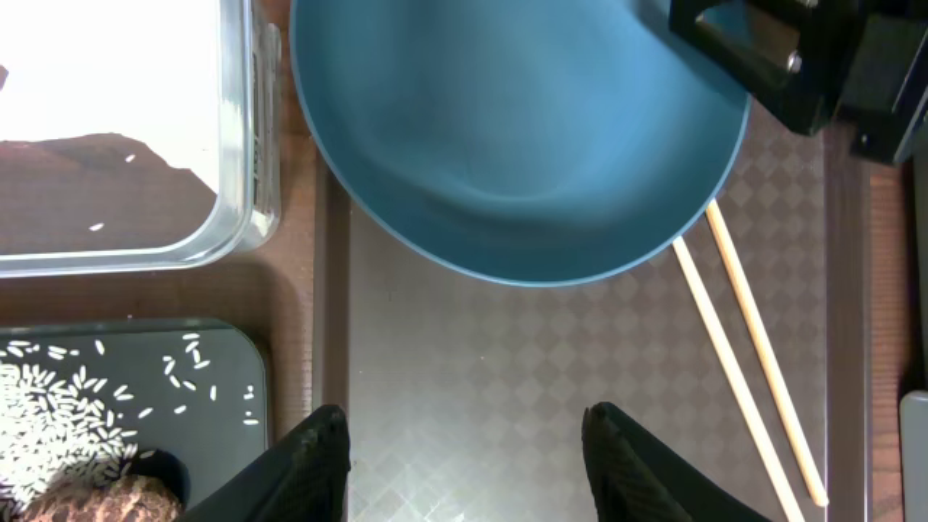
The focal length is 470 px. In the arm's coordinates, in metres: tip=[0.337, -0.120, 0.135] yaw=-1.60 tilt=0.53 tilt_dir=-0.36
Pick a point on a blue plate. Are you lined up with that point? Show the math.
Blue plate: pixel (527, 125)
Where the gripper would land: (411, 342)
Error right in the picture ≈ 0.058 m
Error up in the picture ≈ 0.111 m
Picture right, in the arm's axes = (cos(yaw), sin(yaw)) = (cos(-1.60), sin(-1.60)) = (-0.029, -1.000)
Picture up, in the arm's axes = (-sin(yaw), cos(yaw)) = (1.000, -0.029)
Move = error right × picture right + error up × picture up = 0.058 × (-0.029, -1.000) + 0.111 × (1.000, -0.029) = (0.109, -0.061) m
New position = tip + move = (0.337, -0.120) + (0.109, -0.061) = (0.446, -0.181) m
Distance to move = √(0.109² + (-0.061)²) = 0.125 m
Lined up (within 0.02 m)? 0.125 ≥ 0.02, so no
